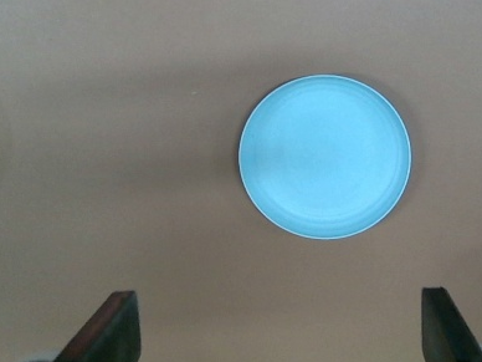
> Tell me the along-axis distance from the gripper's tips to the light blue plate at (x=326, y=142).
Estimated 41.3 cm.
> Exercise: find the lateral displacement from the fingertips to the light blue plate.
Something like 3.0 cm to the right.
